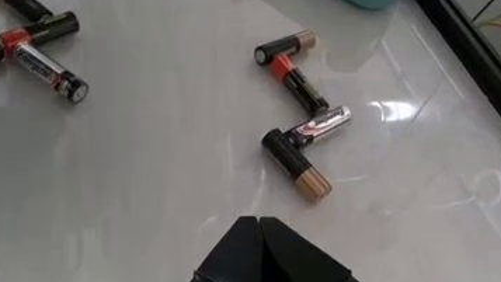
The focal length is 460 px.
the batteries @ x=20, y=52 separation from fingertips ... 0.216 metres
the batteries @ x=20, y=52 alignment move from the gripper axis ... 0.124 metres left; 0.021 metres up
